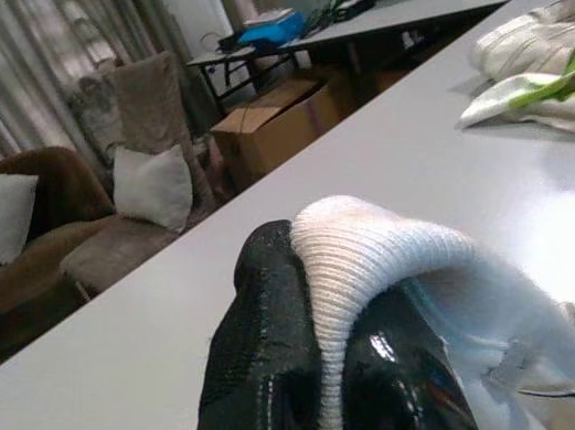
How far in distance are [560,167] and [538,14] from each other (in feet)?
1.033

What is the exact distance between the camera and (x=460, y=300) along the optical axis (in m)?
0.083

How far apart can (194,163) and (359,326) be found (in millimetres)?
1298

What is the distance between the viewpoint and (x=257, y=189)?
70.1 centimetres

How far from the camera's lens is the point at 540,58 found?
22.64 inches

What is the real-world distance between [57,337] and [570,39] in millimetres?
757

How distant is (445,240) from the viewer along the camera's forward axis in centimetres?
7.0

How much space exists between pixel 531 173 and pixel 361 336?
1.565ft

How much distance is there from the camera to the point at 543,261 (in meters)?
0.368

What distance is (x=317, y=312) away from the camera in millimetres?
61

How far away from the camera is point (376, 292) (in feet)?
0.208

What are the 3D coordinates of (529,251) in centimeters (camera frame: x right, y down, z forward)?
(20.5, 3.1, 38.2)

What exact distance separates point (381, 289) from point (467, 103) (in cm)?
66.6

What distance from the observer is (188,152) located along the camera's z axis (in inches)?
51.39

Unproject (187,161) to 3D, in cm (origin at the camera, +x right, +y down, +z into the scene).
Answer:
(-29.7, -15.8, 130.5)

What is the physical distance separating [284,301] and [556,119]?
55.5cm

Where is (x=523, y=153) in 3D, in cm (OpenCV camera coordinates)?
(26.2, -6.8, 49.9)

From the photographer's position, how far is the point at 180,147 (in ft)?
4.243
